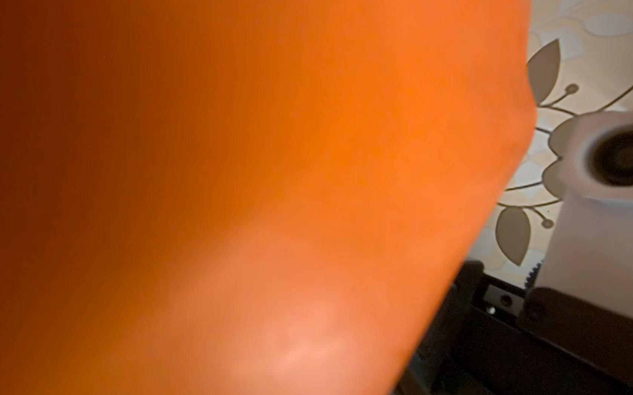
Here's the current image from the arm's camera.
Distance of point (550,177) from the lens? Point (550,177) sits about 47.4 centimeters away.
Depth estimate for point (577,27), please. It's 45.0 centimeters away.
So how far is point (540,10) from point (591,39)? Straight line: 9.9 centimeters.
